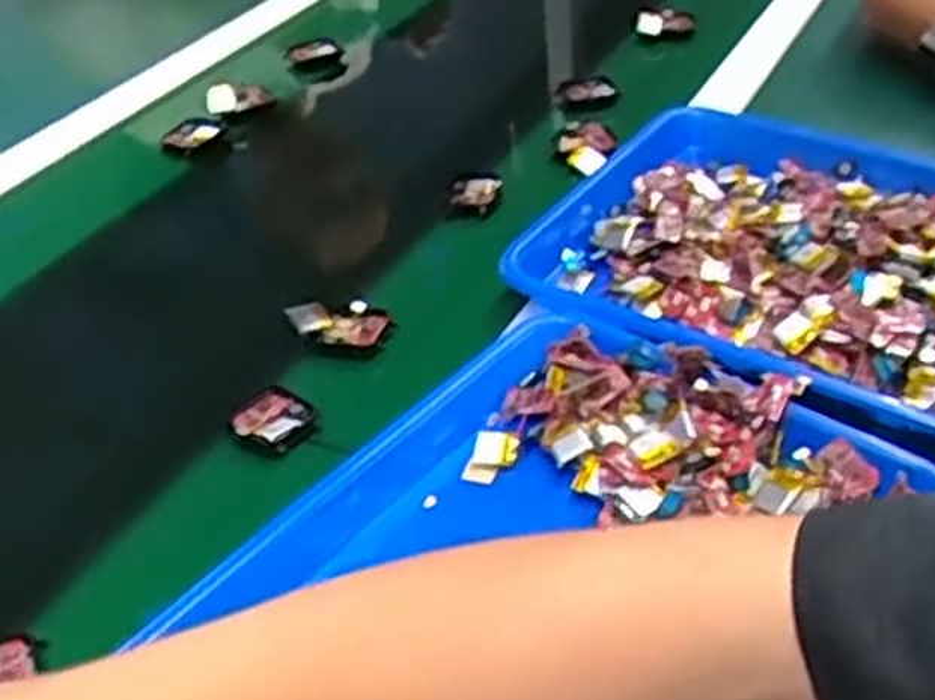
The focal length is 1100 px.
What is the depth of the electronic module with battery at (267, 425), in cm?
58.4
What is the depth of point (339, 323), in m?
0.634
